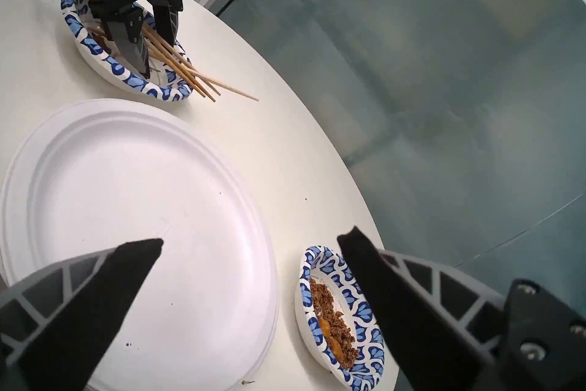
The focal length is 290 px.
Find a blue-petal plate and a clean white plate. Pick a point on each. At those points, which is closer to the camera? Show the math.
Blue-petal plate: pixel (323, 261), depth: about 40.0 cm
Clean white plate: pixel (110, 173), depth: about 24.3 cm
Compare the depths: 24.3 < 40.0
Closer to the camera: clean white plate
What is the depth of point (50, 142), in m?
0.20
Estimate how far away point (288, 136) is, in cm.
66.9
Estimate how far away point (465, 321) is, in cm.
6.0
